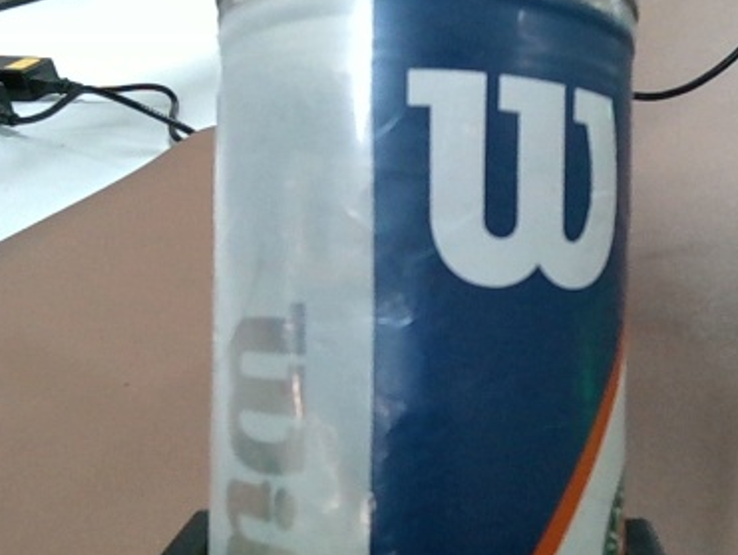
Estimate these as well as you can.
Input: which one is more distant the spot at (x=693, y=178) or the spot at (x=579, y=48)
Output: the spot at (x=693, y=178)
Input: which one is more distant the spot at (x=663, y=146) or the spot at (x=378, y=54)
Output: the spot at (x=663, y=146)
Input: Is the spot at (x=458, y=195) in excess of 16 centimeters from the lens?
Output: no
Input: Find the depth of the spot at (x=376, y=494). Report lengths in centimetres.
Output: around 10.5 centimeters
